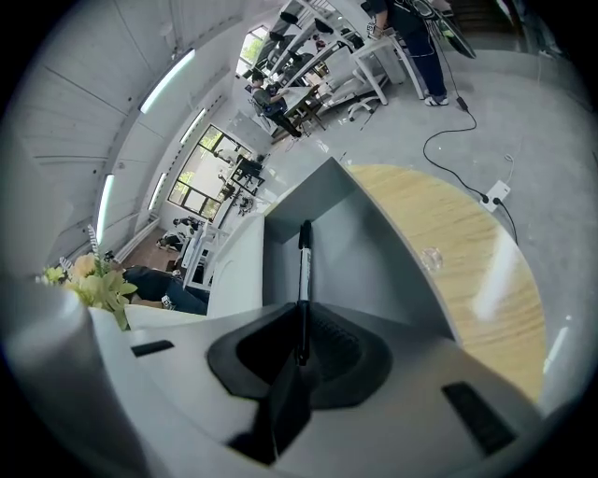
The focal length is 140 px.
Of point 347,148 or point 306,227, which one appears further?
point 347,148

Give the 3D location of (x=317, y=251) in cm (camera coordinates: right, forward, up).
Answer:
(1.7, 16.6, -1.9)

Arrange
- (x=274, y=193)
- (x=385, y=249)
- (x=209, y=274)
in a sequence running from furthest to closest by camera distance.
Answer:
(x=274, y=193), (x=209, y=274), (x=385, y=249)

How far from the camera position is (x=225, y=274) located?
17.6 centimetres

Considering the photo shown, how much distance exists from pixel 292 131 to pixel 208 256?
3.05 meters

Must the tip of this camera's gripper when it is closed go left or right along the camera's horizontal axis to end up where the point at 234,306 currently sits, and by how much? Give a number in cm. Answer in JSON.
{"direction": "left", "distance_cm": 6.1}

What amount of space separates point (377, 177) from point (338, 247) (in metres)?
0.10

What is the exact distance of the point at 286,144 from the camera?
11.369 ft

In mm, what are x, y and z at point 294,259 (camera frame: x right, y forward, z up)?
(-10, 175, -29)

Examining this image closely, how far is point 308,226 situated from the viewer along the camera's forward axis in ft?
0.58

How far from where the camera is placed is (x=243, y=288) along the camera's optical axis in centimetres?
12.6

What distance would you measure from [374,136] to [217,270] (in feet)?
5.83

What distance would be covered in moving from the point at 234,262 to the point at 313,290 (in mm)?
101

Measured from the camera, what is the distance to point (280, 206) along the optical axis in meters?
0.16

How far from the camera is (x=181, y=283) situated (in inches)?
52.87

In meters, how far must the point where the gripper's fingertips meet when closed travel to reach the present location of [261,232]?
0.08

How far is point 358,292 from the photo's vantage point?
11.5 cm

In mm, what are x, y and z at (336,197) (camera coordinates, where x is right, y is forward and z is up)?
(41, 163, 46)

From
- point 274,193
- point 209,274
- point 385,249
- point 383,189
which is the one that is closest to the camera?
point 385,249

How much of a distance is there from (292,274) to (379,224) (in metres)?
0.11

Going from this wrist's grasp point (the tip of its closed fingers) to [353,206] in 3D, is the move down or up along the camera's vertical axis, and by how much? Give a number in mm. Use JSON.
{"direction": "up", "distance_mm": 86}

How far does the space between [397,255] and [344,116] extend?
2.70m

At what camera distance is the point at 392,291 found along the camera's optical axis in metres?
0.09

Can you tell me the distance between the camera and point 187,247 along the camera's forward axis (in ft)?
4.51

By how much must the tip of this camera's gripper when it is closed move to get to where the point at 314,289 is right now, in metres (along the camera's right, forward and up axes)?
(0.019, 0.039, -0.005)

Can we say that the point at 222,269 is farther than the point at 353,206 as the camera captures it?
Yes
